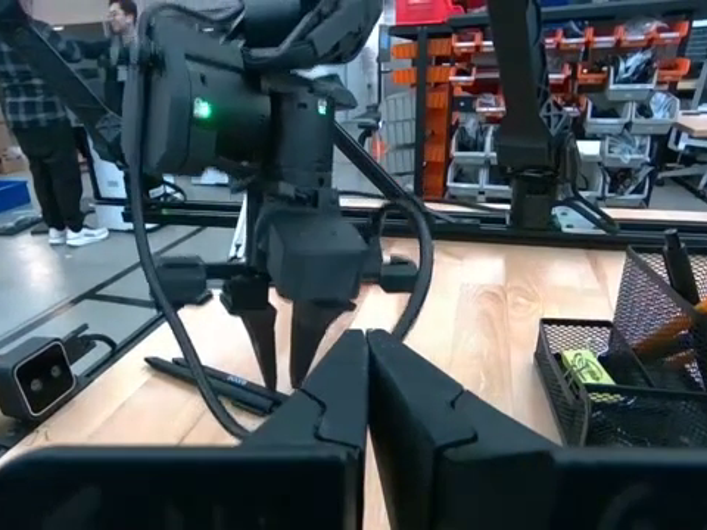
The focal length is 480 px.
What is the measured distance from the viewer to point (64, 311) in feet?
7.607

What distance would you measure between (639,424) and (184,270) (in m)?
0.273

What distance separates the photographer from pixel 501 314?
46.4cm

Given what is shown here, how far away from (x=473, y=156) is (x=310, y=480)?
242.0cm

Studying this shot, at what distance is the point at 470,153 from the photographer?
7.648 feet

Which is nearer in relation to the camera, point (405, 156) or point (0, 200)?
point (405, 156)

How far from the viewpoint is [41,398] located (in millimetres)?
328

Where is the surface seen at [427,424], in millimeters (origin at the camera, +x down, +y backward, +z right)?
(21, -65, 10)

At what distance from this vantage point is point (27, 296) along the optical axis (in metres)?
2.512

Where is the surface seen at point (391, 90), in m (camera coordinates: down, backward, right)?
(-0.928, -2.578, 0.196)

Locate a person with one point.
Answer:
[18, 89]

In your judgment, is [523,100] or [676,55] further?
[676,55]

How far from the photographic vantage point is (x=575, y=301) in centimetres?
48.6

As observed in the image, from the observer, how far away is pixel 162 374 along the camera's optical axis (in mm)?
385

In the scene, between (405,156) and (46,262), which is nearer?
(405,156)

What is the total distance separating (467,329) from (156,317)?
0.983ft

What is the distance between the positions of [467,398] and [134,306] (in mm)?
2595

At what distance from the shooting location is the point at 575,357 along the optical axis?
1.162ft
